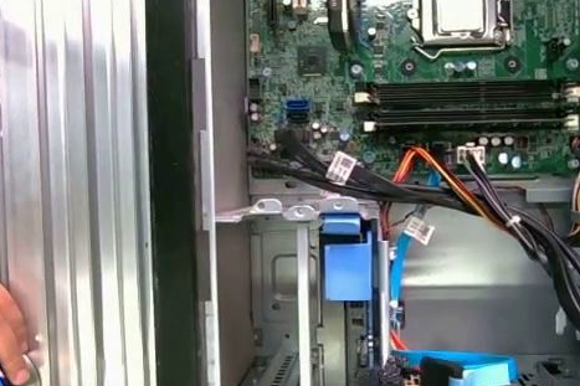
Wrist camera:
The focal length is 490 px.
1. With the gripper opened to 0.04 meters, will the blue bracket at (347, 253) fit between the fingers?
Yes.
2. What is the longest dimension of the blue bracket at (347, 253)?
~0.040 meters.
3. how far between the blue bracket at (347, 253) and the green motherboard at (436, 41)
~0.200 meters.
4. Need the closer of the blue bracket at (347, 253) and the green motherboard at (436, 41) to the camera.
The blue bracket.
